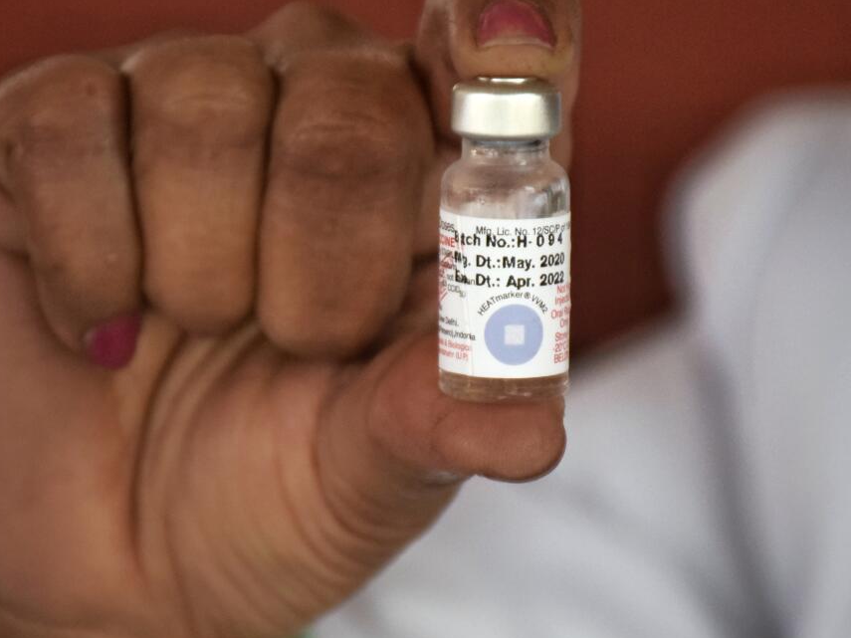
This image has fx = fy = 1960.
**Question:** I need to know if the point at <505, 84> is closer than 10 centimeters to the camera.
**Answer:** Nope

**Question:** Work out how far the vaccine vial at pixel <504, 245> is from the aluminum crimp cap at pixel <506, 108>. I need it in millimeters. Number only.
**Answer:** 17

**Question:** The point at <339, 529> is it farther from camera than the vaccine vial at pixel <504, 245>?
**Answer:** Yep

